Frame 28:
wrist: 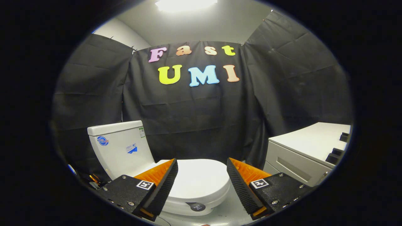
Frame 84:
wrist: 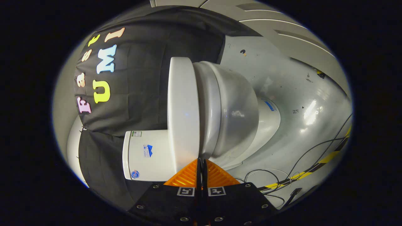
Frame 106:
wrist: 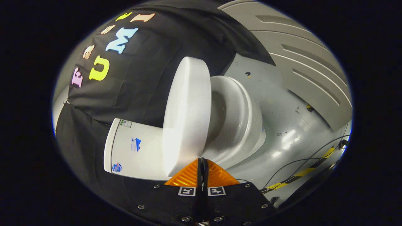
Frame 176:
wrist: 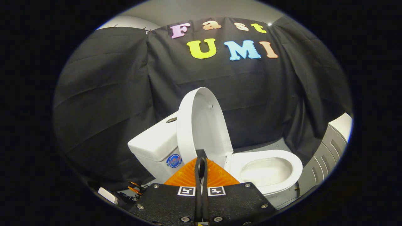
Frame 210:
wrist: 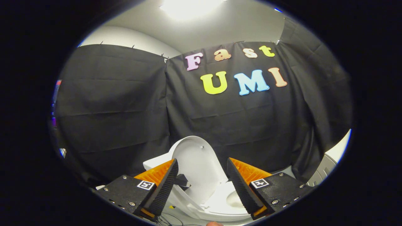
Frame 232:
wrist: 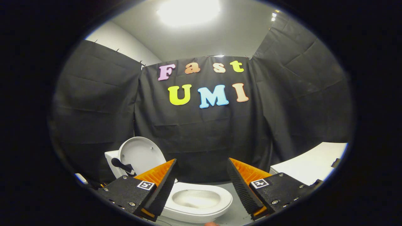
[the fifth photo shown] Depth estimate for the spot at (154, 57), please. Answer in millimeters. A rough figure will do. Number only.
1231
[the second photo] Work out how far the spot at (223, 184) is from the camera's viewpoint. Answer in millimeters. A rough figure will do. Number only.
75
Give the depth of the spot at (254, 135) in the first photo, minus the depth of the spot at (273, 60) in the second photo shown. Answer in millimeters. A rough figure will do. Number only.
745
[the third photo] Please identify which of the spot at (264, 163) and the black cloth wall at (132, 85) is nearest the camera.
spot at (264, 163)
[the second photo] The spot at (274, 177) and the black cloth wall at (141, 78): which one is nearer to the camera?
spot at (274, 177)
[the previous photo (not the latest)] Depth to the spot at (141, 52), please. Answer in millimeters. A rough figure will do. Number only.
1018
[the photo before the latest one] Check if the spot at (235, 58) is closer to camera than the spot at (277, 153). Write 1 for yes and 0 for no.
0
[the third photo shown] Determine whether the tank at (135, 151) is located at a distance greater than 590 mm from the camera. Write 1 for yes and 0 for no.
0
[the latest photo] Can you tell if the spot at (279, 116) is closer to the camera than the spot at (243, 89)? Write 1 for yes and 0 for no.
1
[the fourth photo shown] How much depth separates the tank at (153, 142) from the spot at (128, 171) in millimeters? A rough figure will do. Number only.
390
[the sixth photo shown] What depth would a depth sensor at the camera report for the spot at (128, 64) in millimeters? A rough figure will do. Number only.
1084
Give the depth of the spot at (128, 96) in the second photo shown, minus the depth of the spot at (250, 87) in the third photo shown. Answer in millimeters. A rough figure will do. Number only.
195
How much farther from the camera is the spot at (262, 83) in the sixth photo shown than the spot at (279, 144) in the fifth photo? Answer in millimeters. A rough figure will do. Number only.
224
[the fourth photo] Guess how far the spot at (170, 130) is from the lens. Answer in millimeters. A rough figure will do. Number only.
230
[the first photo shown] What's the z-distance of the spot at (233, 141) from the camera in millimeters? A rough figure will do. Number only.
1158
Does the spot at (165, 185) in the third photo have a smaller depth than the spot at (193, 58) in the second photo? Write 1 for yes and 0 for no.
1
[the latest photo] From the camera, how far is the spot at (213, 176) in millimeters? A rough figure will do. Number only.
1042
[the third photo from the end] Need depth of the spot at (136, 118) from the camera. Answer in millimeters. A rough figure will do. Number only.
746
